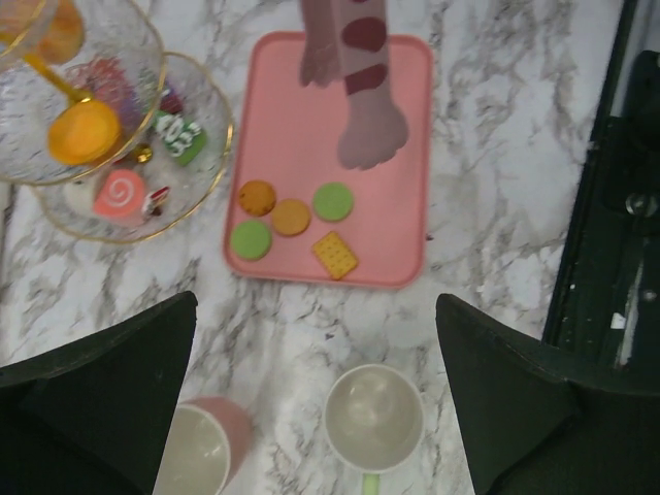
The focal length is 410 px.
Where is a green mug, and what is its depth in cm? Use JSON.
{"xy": [372, 413], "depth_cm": 41.0}
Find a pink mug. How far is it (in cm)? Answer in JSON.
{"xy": [209, 438], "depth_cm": 40.8}
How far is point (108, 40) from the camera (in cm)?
38.9
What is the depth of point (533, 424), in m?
0.078
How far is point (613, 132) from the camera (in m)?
0.450
